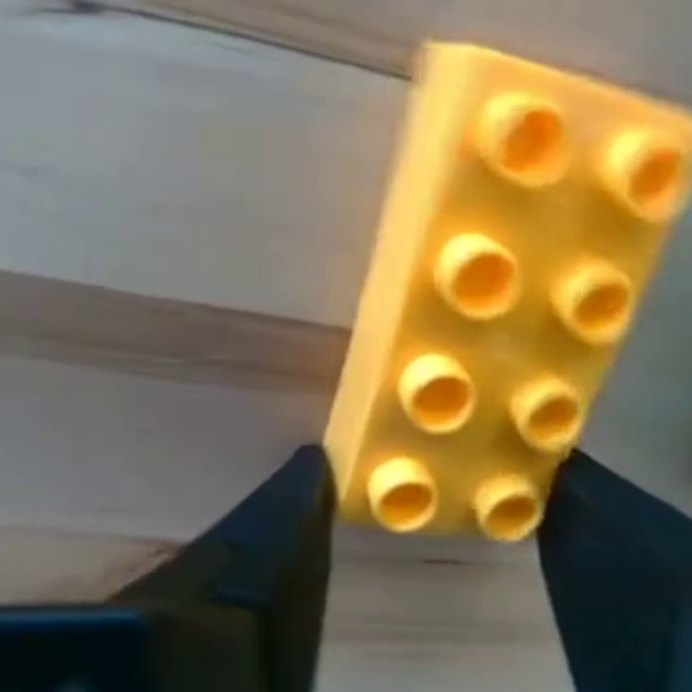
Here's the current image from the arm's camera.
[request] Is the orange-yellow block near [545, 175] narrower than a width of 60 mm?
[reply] Yes.
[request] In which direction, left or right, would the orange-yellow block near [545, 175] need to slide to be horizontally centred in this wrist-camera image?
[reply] Left.
